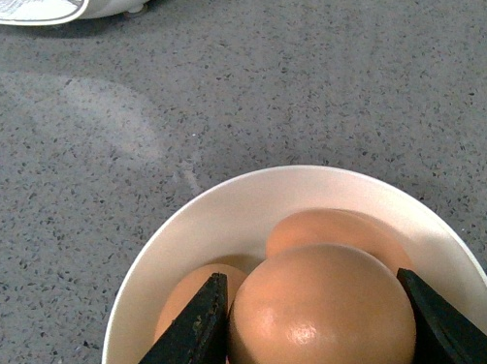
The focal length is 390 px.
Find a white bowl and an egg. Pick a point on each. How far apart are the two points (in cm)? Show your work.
White bowl: pixel (224, 227), depth ≈ 14.3 cm
Egg: pixel (321, 328), depth ≈ 7.5 cm
Offset across the image ≈ 3.1 cm
Depth offset = 14.3 - 7.5 = 6.8 cm
Straight-line distance = √(offset across the image² + depth offset²) = √(3.1² + 6.8²) = 7.5 cm
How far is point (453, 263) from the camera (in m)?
0.12
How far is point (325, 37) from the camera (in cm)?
24.7
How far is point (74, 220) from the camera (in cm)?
19.5
